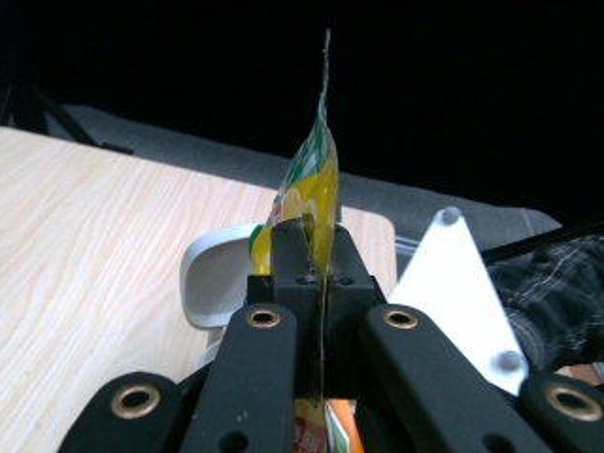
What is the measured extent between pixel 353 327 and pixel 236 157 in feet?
5.50

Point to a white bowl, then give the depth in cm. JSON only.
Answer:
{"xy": [214, 284], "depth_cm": 25.1}

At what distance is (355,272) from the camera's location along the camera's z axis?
8.7 cm

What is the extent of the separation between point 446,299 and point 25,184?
0.53 m

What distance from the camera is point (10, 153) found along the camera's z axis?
524mm

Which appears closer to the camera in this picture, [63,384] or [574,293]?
[63,384]

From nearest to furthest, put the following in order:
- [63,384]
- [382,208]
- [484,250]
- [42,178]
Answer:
[63,384]
[42,178]
[484,250]
[382,208]

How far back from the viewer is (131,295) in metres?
0.40

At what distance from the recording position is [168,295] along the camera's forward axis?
408 millimetres

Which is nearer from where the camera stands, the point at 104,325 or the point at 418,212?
the point at 104,325

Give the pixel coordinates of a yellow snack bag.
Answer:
(319,189)

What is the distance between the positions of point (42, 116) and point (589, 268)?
5.621 feet

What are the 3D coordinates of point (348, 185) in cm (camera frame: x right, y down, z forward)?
(19.3, -17.3, 176.8)

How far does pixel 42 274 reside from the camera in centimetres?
39.3

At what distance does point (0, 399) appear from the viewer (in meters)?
0.30

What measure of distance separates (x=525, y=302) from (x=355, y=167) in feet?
4.28

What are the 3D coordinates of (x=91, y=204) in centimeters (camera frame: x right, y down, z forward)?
(-25.8, -2.7, 48.2)

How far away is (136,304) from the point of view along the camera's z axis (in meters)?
0.39

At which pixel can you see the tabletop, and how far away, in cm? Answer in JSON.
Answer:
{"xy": [42, 265], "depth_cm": 40.2}

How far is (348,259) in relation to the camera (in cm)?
9.4
